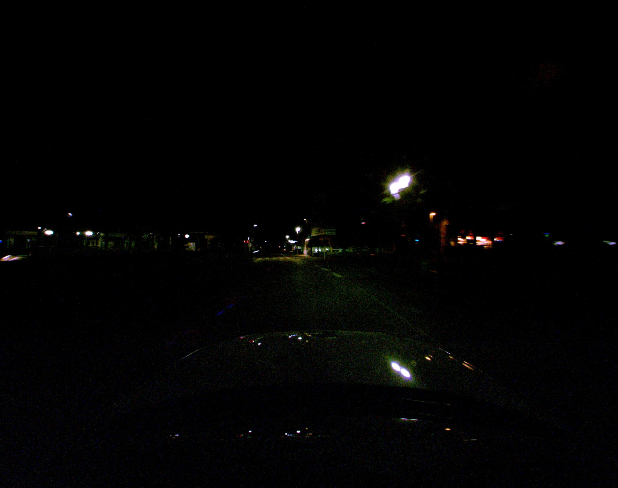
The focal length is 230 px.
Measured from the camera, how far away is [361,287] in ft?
25.8

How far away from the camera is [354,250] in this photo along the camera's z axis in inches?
1335

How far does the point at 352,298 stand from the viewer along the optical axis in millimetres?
6340

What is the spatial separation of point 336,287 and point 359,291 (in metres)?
1.11

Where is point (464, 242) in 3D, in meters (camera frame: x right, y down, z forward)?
(23.93, -0.05, 36.51)

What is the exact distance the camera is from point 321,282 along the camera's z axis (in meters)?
9.08

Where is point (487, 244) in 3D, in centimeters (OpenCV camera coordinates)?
(2834, 34, 3751)

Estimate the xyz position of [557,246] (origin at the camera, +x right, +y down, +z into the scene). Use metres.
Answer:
(10.26, 0.16, 9.74)

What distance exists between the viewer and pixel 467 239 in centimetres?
3551

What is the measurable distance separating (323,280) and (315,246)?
96.4ft

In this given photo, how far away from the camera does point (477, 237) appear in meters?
35.8

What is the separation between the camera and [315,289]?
765 cm

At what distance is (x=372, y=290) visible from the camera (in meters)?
7.41

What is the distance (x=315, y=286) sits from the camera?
8.34 m
